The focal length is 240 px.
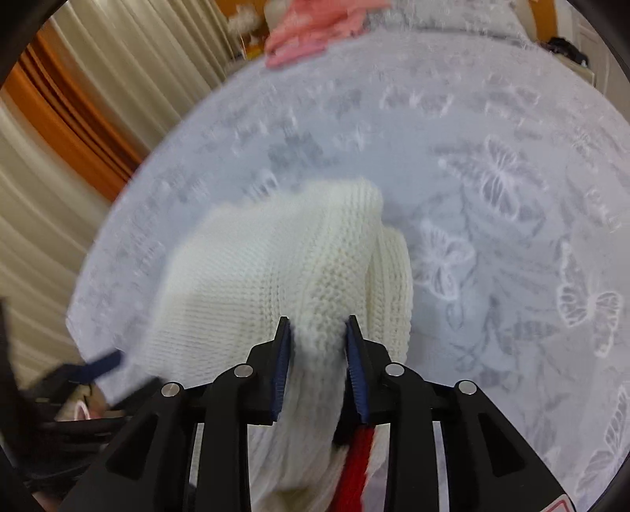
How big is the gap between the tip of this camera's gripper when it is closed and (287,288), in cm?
3.0

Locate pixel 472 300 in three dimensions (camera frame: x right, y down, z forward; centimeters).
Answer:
(12.6, 2.8, 16.6)

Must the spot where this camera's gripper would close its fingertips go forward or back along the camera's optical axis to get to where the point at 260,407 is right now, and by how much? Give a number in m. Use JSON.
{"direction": "back", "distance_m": 0.064}

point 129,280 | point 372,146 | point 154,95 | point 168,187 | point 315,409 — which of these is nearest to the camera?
point 315,409

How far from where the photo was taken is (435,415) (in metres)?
0.063

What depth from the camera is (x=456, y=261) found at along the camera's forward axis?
0.186 meters

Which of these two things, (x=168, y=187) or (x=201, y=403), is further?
(x=168, y=187)

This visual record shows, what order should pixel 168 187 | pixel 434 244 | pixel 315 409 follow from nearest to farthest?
1. pixel 315 409
2. pixel 434 244
3. pixel 168 187

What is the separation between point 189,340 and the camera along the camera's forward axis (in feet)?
0.511

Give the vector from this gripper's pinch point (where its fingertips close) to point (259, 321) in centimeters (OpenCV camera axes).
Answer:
(-3.5, -0.3, 1.0)

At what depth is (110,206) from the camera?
3.051ft

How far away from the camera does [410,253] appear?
20.4 centimetres

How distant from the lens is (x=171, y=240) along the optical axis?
34.0cm

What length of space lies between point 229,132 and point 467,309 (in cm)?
55.4

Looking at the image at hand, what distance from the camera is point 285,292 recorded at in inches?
5.29

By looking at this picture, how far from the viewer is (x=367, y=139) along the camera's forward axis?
29.9 cm

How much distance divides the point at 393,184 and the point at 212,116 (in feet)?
2.168

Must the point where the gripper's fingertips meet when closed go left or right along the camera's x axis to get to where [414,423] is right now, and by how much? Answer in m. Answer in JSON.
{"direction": "right", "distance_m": 0.026}

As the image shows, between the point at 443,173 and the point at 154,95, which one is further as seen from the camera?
the point at 154,95

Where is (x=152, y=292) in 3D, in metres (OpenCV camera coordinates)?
(-0.241, 0.039, 0.301)

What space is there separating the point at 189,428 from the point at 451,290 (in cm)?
19.4

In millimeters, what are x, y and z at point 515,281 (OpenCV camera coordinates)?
(170, 13, 158)

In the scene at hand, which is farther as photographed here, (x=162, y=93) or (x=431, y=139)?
(x=162, y=93)

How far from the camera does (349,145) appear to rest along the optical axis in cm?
30.5

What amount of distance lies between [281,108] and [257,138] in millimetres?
115

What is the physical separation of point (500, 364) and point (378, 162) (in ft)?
0.815

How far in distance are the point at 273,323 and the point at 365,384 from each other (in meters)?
0.072
